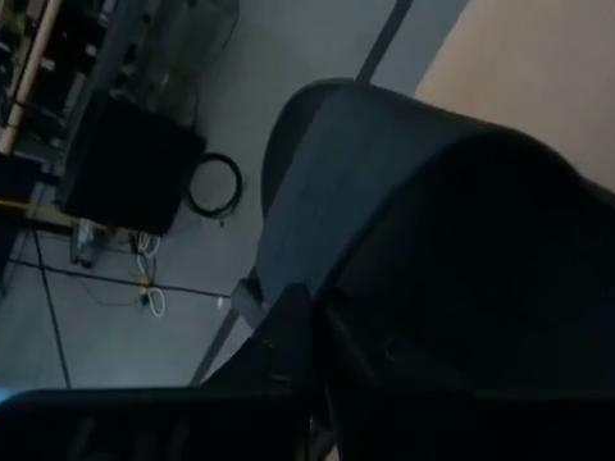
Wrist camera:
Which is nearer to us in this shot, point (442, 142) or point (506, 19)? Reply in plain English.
Looks like point (442, 142).
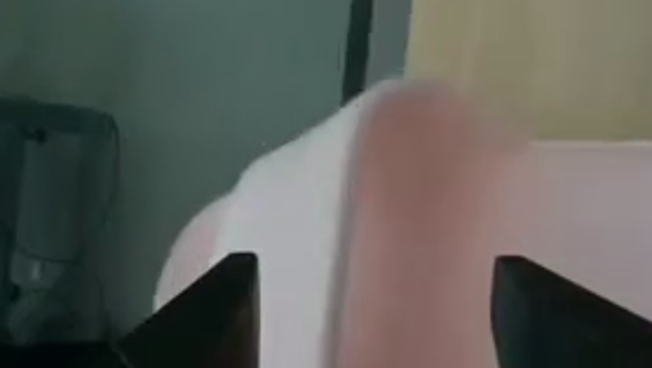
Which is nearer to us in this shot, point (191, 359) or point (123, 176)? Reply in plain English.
Looks like point (191, 359).
